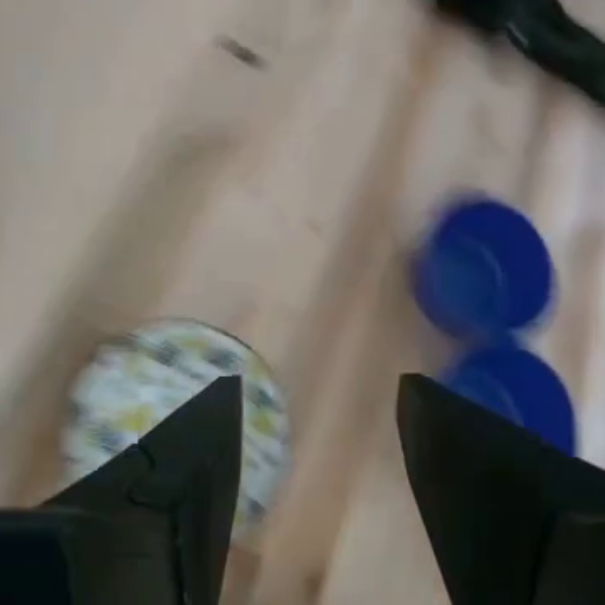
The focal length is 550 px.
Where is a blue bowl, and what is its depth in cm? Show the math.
Location: (483, 261)
Opposite edges: (430, 235), (540, 313)
Apparent span = √((540 − 430)² + (313 − 235)²) = 135 px
True span ≈ 10.8 cm
Distance = focal length × true span / apparent span = 550 × 10.8 / 135 = 44.0 cm
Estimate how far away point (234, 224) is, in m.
0.410
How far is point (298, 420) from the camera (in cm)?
38.0
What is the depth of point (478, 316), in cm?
45.0
